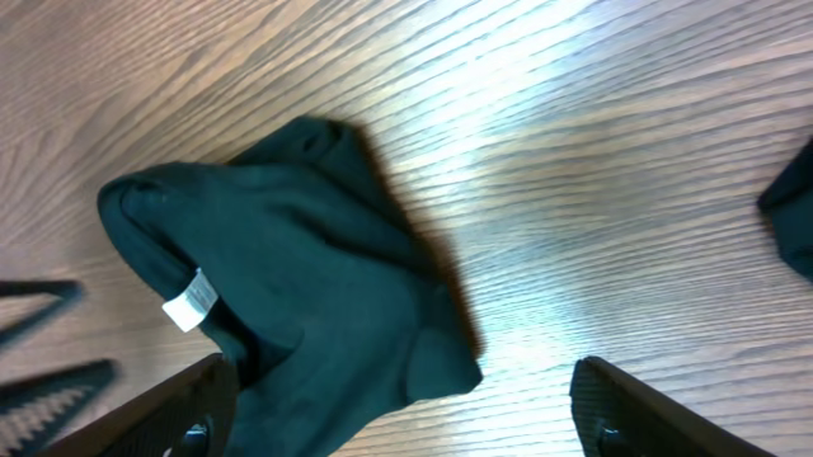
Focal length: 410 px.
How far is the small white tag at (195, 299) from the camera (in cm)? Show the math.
Actual span ~ 3.3 cm
Edge pixels: (174, 321), (210, 284)
Span in pixels = sqrt((210 - 174)**2 + (321 - 284)**2) = 52 px
Depth = focal length * actual span / span in pixels = 410 * 3.3 / 52 = 26.0 cm
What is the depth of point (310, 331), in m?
0.281
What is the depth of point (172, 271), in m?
0.281
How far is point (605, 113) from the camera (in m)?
0.228
